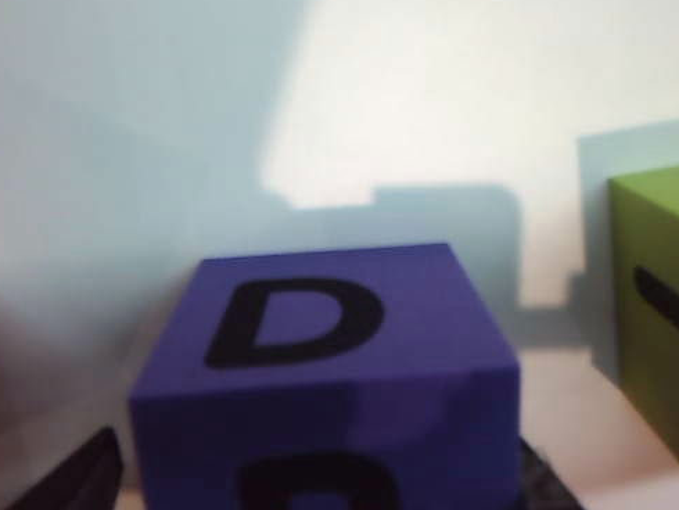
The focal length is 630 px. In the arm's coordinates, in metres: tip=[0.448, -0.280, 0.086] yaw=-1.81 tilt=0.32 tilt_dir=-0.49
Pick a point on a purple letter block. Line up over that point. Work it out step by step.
Purple letter block: pixel (319, 354)
Going straight down, the gripper lands at: (309, 454)
Offset right in the picture ≈ 0.002 m
Offset up in the picture ≈ 0.018 m
Picture right, in the arm's axes = (cos(yaw), sin(yaw)) = (cos(-1.81), sin(-1.81)) = (-0.237, -0.972)
Picture up, in the arm's axes = (-sin(yaw), cos(yaw)) = (0.972, -0.237)
Move = offset right × picture right + offset up × picture up = 0.002 × (-0.237, -0.972) + 0.018 × (0.972, -0.237) = (0.017, -0.006) m
New position = tip + move = (0.448, -0.280) + (0.017, -0.006) = (0.465, -0.286) m
Distance to move = √(0.017² + (-0.006)²) = 0.018 m
Lined up already (within 0.02 m)? 0.018 < 0.02, so yes
